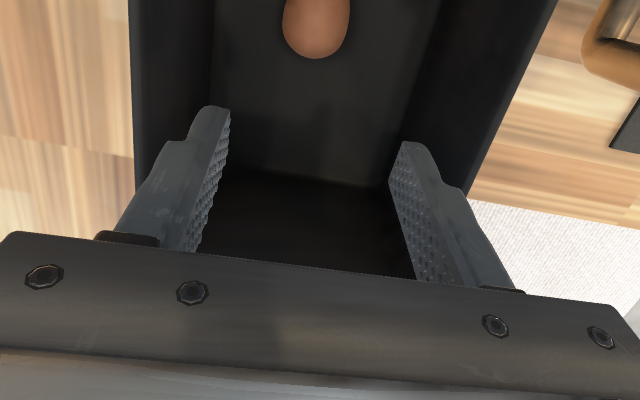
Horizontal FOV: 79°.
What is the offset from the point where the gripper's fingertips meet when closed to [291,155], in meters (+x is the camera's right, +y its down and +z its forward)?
(-0.022, -0.017, 0.175)

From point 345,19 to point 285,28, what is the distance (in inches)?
1.53

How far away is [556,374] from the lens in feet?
0.20

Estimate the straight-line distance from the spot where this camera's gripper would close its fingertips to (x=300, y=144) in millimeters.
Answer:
172

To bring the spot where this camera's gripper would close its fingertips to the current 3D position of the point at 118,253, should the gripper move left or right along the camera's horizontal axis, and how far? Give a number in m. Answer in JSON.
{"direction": "left", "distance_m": 0.030}

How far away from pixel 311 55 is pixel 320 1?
3.3cm

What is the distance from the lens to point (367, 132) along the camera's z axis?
1.039 ft

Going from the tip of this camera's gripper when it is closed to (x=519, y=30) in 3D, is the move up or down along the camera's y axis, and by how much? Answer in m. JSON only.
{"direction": "up", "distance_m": 0.052}

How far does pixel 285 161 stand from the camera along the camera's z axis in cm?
32.9

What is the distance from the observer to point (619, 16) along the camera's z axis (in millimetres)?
240

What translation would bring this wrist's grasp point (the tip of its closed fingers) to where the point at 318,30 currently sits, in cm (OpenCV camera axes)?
(0.1, -8.4, 8.7)

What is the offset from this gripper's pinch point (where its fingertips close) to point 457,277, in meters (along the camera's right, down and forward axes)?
(0.036, 0.040, -0.056)

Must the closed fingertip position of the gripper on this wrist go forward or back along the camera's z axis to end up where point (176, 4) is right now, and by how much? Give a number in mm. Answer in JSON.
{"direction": "forward", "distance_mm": 40}

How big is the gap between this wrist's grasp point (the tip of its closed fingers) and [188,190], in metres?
0.06

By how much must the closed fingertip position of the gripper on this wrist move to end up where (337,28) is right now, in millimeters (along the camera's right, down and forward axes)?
(13, -87, 92)

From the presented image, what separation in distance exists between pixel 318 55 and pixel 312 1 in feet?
0.11

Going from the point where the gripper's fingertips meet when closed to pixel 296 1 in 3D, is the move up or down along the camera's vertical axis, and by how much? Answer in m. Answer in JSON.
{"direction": "up", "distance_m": 0.101}

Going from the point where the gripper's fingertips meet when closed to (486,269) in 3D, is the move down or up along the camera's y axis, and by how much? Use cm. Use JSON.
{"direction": "down", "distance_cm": 3.8}

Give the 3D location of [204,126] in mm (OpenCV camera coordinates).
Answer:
(-37, -24, 125)

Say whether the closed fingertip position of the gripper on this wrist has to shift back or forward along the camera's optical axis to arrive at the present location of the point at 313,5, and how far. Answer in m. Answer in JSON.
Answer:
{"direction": "forward", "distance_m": 0.082}
